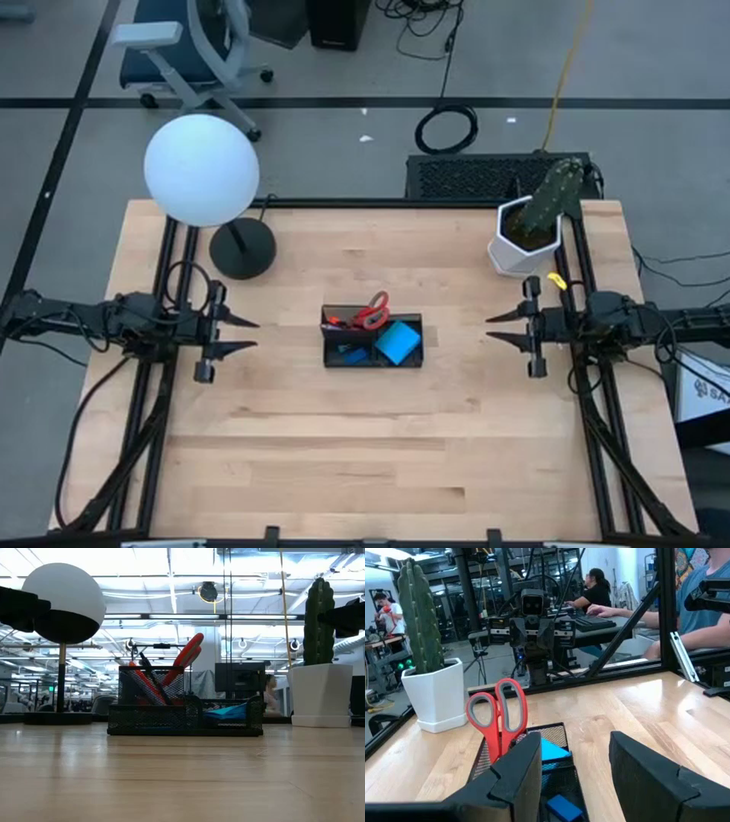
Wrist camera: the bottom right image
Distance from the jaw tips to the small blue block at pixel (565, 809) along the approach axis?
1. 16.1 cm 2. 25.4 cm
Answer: 1
